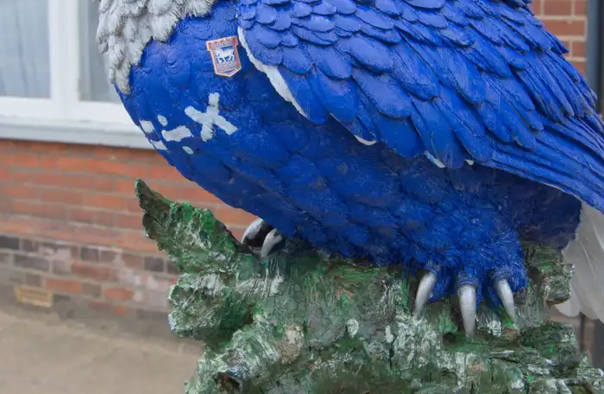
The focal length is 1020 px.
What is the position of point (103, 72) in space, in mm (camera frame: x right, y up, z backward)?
(-1001, 635, -5235)

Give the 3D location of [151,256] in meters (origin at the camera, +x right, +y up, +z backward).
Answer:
(-0.75, -0.29, -5.20)

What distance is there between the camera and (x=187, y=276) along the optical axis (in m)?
1.96

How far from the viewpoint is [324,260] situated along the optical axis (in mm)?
1929

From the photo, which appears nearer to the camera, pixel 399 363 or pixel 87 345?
pixel 399 363

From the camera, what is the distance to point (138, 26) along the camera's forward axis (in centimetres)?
175

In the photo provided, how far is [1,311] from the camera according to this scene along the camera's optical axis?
5807 millimetres

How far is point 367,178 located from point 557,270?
457 millimetres

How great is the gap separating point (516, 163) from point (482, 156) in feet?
0.25

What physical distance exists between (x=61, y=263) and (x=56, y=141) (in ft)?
2.13

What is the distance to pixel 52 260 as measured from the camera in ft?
18.3

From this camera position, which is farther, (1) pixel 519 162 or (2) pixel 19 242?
(2) pixel 19 242

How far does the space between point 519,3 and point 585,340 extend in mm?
2735

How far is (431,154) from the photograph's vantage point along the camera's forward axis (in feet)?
5.52

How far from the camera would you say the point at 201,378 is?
1913mm

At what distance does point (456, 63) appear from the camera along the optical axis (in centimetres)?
171

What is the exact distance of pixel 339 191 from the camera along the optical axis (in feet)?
5.78

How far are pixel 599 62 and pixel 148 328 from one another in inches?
103

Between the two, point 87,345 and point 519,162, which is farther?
point 87,345

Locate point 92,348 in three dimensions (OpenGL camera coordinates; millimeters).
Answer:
(-1030, -743, -5221)

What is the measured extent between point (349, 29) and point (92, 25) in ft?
13.0
